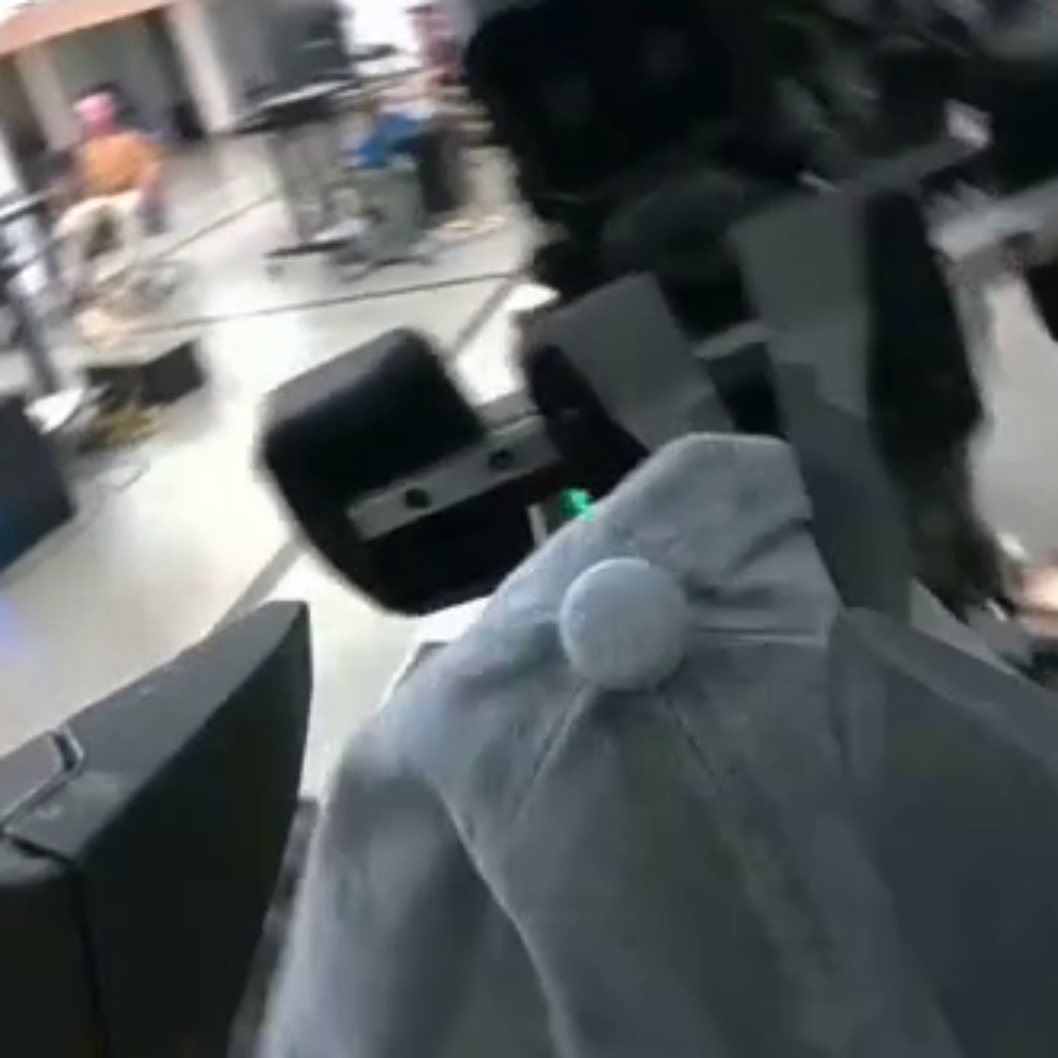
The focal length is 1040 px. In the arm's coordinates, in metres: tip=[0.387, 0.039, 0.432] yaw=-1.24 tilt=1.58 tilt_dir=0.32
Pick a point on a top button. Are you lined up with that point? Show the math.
Top button: pixel (621, 605)
Where the gripper would land if lowered vertically: (661, 1008)
Offset right in the image ≈ 0.006 m (measured parallel to the ground, though from here the point appears left of the landing spot)
Offset up in the image ≈ 0.020 m
Image right, in the arm's axes = (cos(yaw), sin(yaw)) = (cos(-1.24), sin(-1.24)) = (0.325, -0.946)
Image up, in the arm's axes = (-sin(yaw), cos(yaw)) = (0.946, 0.325)
Move = offset right × image right + offset up × image up = 0.006 × (0.325, -0.946) + 0.020 × (0.946, 0.325) = (0.021, 0.001) m
Target = tip + move = (0.387, 0.039) + (0.021, 0.001) = (0.408, 0.040) m
Length of the move = √(0.021² + 0.001²) = 0.021 m
Lined up (within 0.02 m)? 0.021 ≥ 0.02, so no
